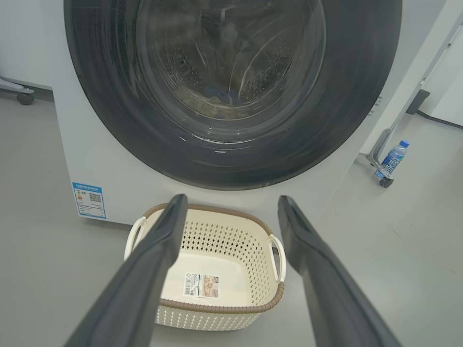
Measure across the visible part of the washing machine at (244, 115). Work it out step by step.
True size ≈ 59.0 cm
Edge pixels: (57, 115), (379, 115)
Size in pixels = 379 - 57 = 322 px
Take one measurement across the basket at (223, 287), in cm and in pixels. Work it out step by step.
True size ≈ 23.7 cm
Edge pixels: (214, 330), (239, 212)
Size in pixels = √((239 - 214)² + (330 - 212)²) = 121 px
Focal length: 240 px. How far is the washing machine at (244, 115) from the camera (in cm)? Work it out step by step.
Distance = focal length × true size / size in pixels = 240 × 59.0 / 322 = 44.0 cm
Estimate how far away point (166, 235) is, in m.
0.08
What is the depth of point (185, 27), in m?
0.38
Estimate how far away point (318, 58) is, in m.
0.38
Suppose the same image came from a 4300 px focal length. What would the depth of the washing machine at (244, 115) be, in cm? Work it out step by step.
Distance = focal length × true size / size in pixels = 4300 × 59.0 / 322 = 787.9 cm
